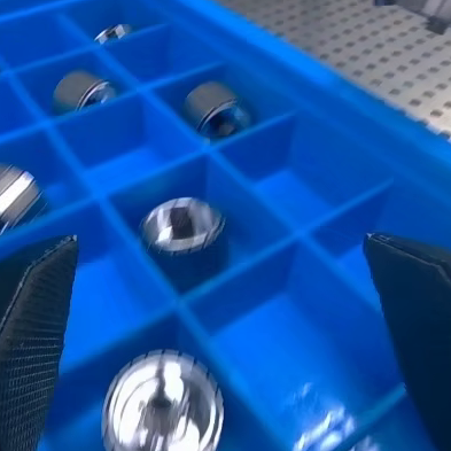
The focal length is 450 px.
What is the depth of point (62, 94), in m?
0.233
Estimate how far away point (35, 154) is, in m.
0.208
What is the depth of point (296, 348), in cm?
16.3
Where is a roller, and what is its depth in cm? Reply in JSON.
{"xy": [161, 413], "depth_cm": 12.7}
